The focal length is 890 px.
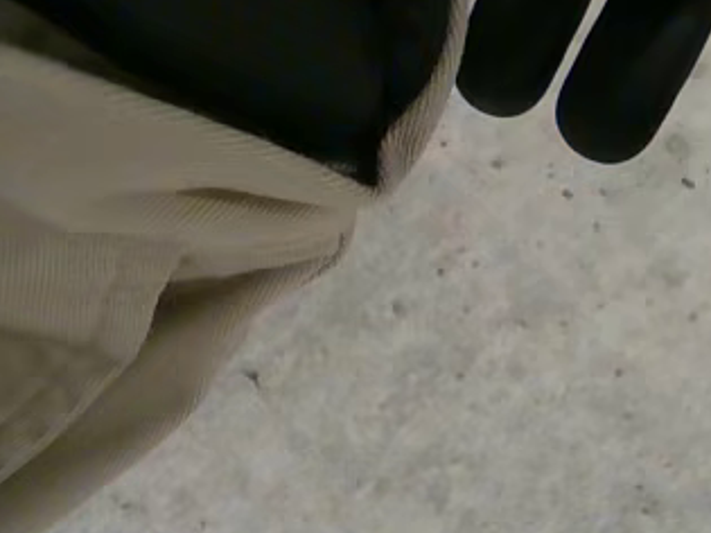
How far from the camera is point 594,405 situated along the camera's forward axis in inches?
16.29

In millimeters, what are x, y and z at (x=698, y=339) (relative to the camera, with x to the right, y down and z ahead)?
(164, 36, 411)

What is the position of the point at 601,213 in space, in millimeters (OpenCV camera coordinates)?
(124, -27, 438)

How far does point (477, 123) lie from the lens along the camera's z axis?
46.7cm

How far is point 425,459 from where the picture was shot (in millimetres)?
425

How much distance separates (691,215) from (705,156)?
33 mm

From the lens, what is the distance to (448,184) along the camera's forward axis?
1.511ft

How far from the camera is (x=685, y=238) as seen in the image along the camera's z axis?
1.395ft

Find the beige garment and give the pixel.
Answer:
[7,335]

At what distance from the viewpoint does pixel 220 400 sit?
1.498ft

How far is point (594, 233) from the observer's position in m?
0.44

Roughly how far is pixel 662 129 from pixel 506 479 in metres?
0.19

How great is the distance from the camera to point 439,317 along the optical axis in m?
0.44

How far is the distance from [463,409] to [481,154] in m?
0.13

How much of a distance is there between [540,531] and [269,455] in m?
0.13
